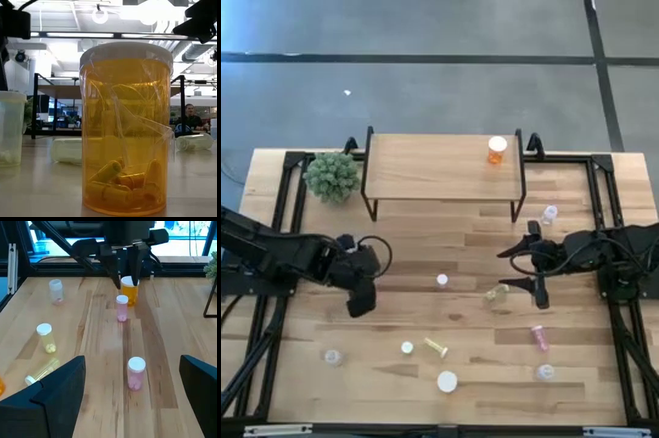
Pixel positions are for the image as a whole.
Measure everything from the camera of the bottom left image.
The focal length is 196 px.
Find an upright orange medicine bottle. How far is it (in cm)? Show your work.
Position in the image: (129, 291)
Edge pixels: (129, 276), (129, 306)
Size in the image = 306 - 276 = 30 px
Real size ≈ 7.7 cm
Depth = focal length · real size / size in the image = 196 · 7.7 / 30 = 50.3 cm
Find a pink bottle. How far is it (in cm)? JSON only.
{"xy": [135, 379], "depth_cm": 31.1}
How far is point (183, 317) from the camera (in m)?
0.484
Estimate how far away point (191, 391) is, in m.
0.092
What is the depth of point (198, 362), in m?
0.094
